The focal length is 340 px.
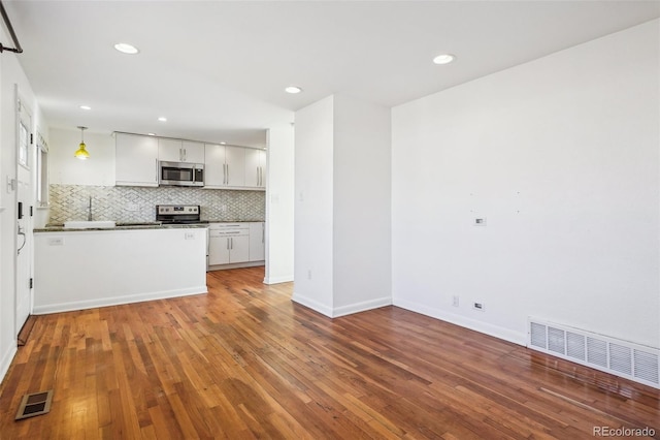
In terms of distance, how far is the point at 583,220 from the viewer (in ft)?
8.64

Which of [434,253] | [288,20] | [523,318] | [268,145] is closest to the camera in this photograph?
[288,20]

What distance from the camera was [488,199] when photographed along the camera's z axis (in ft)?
10.6

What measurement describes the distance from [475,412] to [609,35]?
9.07ft

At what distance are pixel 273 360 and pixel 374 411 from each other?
97cm

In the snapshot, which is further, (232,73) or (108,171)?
(108,171)

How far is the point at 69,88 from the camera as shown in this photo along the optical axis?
3672 millimetres

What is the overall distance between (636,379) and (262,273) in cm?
526

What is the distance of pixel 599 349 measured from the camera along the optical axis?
2.53 m

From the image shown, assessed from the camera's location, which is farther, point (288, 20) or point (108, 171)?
point (108, 171)

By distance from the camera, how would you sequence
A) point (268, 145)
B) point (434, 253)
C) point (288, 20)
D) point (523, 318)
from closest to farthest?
point (288, 20) < point (523, 318) < point (434, 253) < point (268, 145)

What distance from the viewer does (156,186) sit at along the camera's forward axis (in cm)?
618

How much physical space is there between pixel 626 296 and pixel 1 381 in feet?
14.2

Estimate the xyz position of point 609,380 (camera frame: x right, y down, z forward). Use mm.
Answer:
(1934, 1108, 2373)

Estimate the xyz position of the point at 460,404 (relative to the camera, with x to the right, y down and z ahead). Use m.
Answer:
(0.79, 1.11, 2.07)

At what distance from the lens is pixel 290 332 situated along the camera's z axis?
3.31 meters

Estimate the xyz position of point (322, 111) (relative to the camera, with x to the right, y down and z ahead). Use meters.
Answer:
(-0.09, -1.24, 3.91)

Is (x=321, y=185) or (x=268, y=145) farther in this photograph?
(x=268, y=145)

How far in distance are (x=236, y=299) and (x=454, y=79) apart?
11.9 ft

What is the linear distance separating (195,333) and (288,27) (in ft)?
9.05

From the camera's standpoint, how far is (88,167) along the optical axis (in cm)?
590

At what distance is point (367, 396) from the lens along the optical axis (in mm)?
2162

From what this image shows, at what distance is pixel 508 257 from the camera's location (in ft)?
10.1
